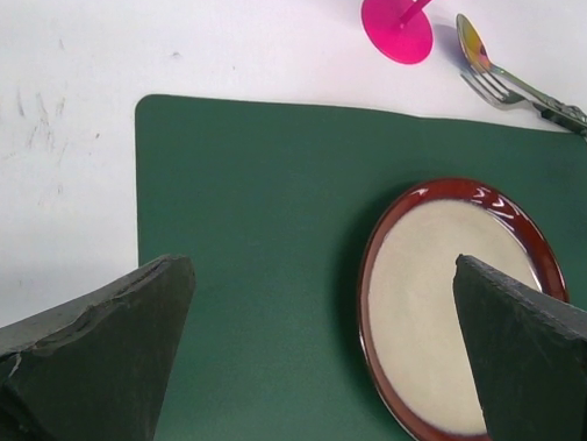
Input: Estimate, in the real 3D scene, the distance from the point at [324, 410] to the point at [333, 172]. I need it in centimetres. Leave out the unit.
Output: 16.1
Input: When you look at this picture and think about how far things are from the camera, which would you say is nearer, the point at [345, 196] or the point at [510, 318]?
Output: point at [510, 318]
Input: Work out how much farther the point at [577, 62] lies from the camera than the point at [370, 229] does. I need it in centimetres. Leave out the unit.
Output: 16.1
